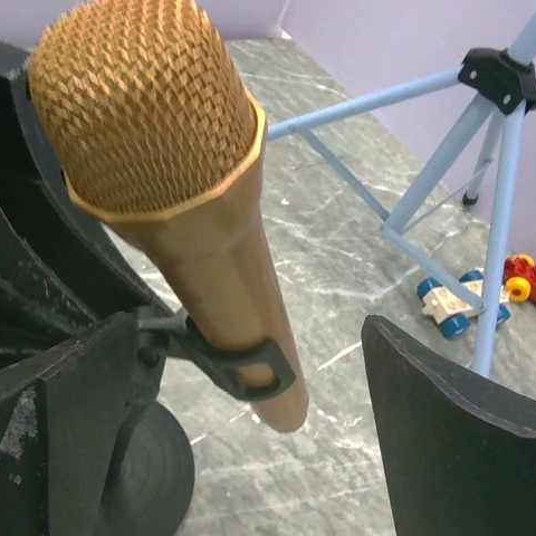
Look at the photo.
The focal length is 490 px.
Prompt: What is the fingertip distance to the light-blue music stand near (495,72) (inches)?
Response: My estimate: 12.3 in.

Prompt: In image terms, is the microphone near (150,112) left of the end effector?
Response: yep

